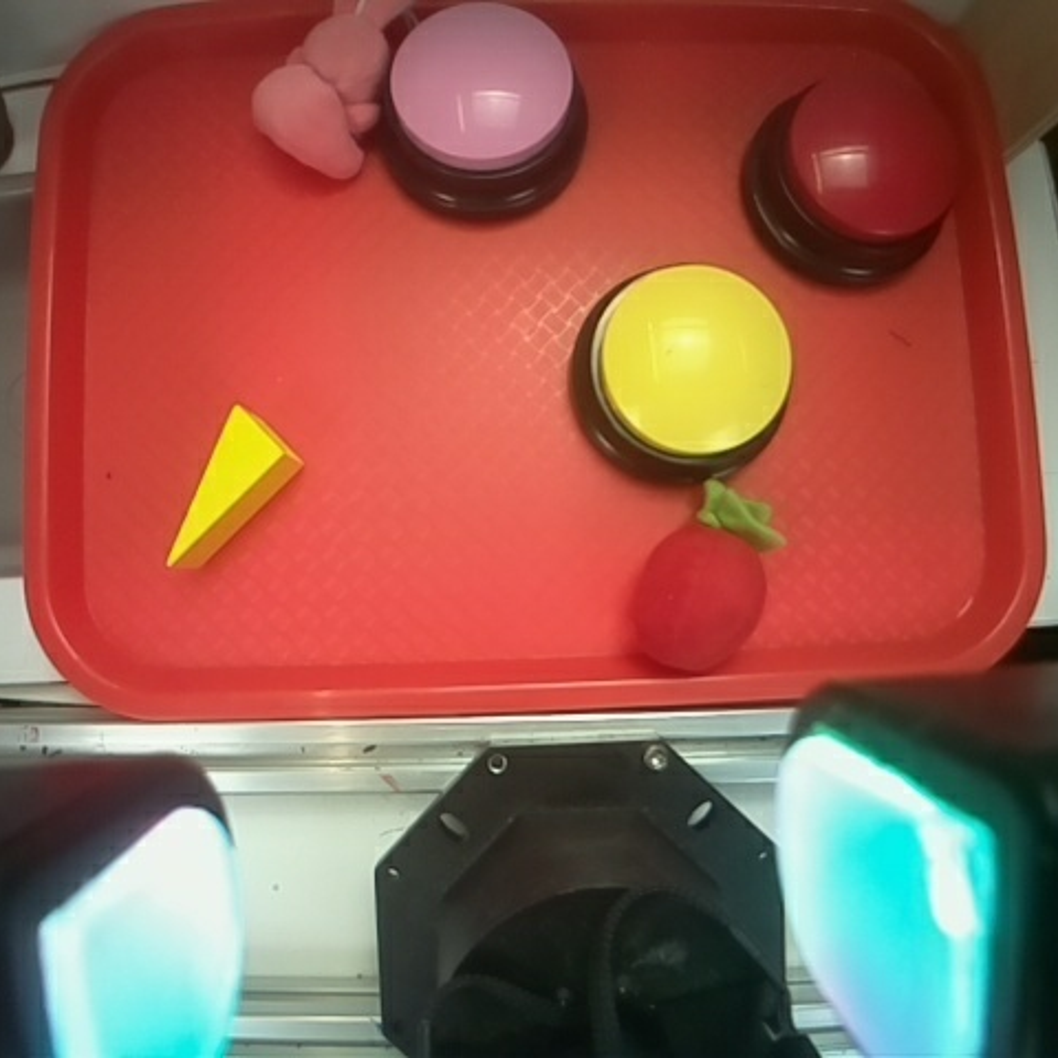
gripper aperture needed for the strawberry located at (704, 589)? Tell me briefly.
Best guess: 4.4 centimetres.
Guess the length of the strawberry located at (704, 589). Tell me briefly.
It's 6.7 centimetres long.
